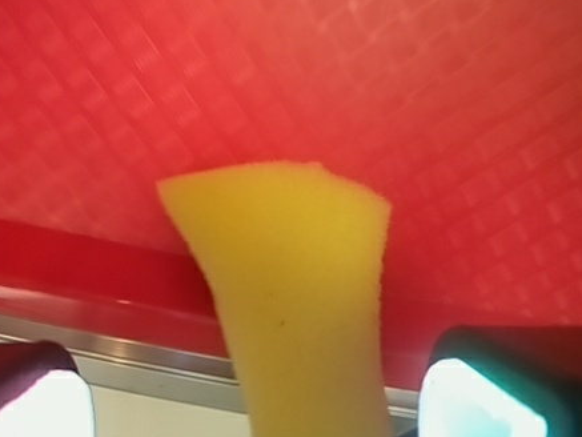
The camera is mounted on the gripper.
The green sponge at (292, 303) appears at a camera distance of 8 cm.
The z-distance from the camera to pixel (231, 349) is 8 cm.
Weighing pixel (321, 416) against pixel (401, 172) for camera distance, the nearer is pixel (321, 416).
